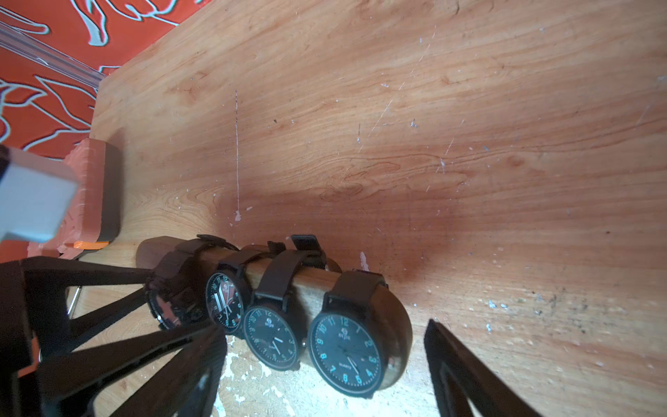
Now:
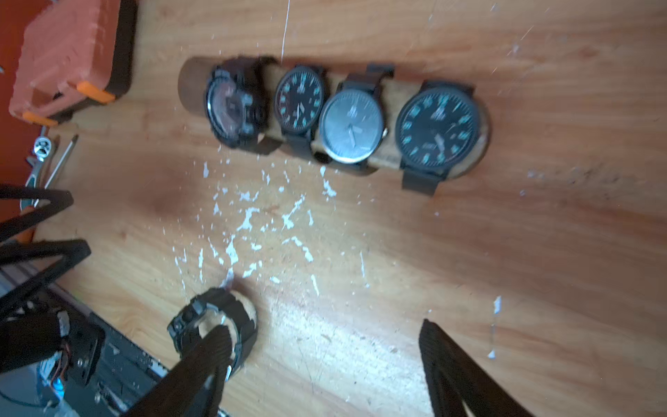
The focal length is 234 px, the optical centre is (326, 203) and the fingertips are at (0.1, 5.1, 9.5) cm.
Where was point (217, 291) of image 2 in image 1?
out of view
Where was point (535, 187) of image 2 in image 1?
[500, 320]
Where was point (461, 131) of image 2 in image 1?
[369, 355]
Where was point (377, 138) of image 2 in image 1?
[296, 349]
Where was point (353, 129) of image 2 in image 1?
[274, 338]
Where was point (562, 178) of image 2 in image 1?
[527, 308]
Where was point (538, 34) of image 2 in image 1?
[461, 147]
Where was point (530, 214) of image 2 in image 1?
[505, 354]
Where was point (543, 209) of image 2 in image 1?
[518, 348]
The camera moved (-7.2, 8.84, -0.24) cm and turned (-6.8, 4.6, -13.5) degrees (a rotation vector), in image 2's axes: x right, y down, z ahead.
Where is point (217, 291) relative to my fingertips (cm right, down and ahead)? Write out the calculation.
Same point in image 1: out of view, so can't triangulate
Estimated depth ≈ 24.6 cm
Right of the camera ≈ -11.4 cm
Down from the camera ≈ 8.7 cm
From the fingertips = (right, down, depth) − fingertips = (-11.4, 8.7, 24.6) − (0.1, 5.1, 9.5) = (-11.5, 3.6, 15.1) cm
Between the fingers? no
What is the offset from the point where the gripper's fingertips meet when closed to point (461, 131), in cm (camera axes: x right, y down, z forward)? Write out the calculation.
Same point in image 1: (369, 355)
Lens distortion: small
Without the rotation = (369, 355) rotated by (6.8, -4.6, 13.5) degrees = (317, 321)
Shift in y = 321 − 131 = 190 px
Pixels from centre = 321 − 203 = 118 px
Depth = (focal length × move down − pixels from centre × move ahead) ÷ shift = (234 × 8.84 − 118 × (-0.24)) ÷ 190 = (2068.56 − (-28.32)) ÷ 190 = 2096.88 ÷ 190 = 11.0 cm
Right of the camera ≈ 6.3 cm
Down from the camera ≈ -3.2 cm
From the fingertips = (right, down, depth) − fingertips = (6.3, -3.2, 11.0) − (0.1, 5.1, 9.5) = (6.2, -8.3, 1.5) cm
Between the fingers? no
